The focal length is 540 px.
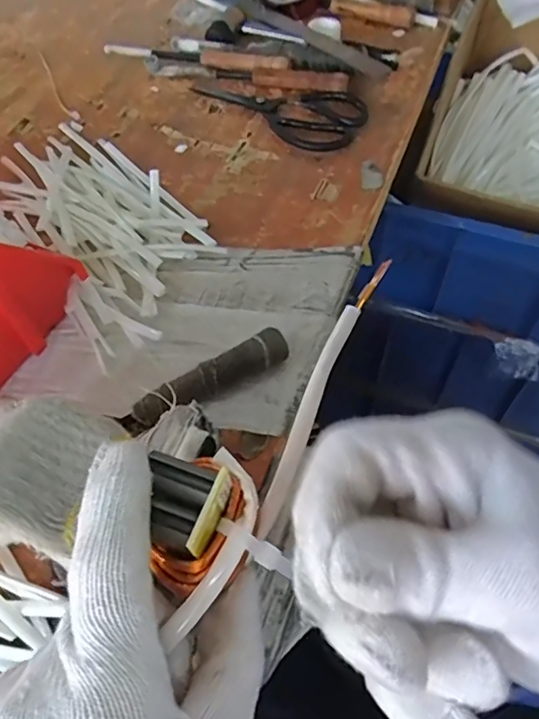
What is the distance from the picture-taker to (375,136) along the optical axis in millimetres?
647

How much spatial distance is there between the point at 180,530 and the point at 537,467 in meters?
0.13

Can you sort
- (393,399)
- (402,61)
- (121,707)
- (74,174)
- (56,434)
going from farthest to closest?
(393,399)
(402,61)
(74,174)
(56,434)
(121,707)

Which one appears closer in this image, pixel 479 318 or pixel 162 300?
pixel 162 300

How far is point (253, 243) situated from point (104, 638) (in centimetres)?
43.3

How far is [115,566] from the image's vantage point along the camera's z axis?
0.16m

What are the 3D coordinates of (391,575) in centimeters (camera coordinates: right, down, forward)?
(3.5, 6.3, 15.5)

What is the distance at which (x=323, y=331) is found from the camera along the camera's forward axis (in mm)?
471

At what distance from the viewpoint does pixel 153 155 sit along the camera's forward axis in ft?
2.09

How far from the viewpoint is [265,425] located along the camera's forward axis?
0.42 metres

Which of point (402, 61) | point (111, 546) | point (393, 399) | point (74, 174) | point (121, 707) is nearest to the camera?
point (121, 707)

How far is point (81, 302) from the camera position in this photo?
484mm

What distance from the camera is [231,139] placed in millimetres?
655

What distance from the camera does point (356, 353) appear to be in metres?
1.06

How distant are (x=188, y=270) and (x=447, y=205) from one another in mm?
398

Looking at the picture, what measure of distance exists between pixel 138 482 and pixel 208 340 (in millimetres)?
282

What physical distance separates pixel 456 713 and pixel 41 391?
0.38m

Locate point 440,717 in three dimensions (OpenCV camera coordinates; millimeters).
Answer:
(55, 114, 171)

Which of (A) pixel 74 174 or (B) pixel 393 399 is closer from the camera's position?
(A) pixel 74 174

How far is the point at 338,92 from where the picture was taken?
2.258 feet

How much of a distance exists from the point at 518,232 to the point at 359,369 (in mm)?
473

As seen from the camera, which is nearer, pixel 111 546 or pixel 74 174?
pixel 111 546

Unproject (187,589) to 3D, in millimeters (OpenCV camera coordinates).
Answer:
(-30, 83, 194)
